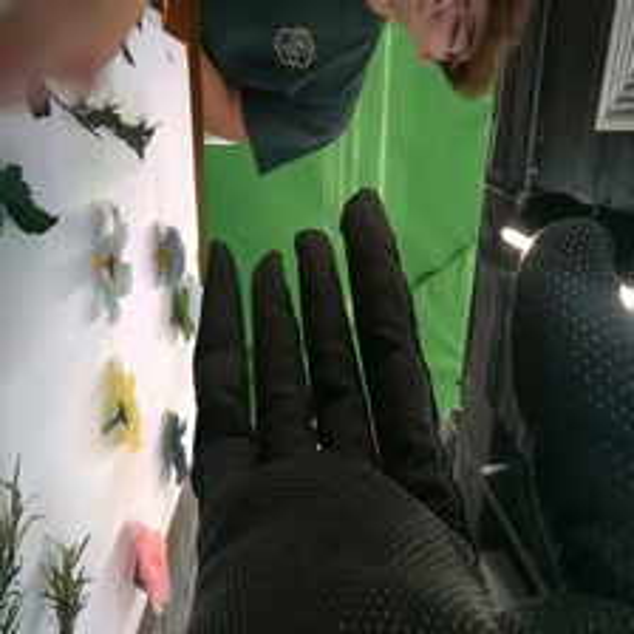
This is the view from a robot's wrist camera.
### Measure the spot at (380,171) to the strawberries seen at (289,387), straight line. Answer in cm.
Strawberries not found

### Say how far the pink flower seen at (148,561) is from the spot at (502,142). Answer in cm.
308.1

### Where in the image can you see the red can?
Red can not found

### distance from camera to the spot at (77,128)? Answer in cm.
20.5

